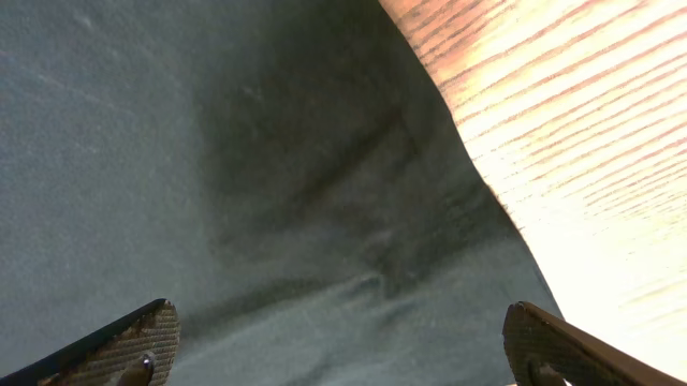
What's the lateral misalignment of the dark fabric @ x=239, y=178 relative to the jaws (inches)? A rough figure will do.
It's 2 inches left.
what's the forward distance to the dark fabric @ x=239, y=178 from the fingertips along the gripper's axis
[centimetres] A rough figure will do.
Looks like 7 centimetres.
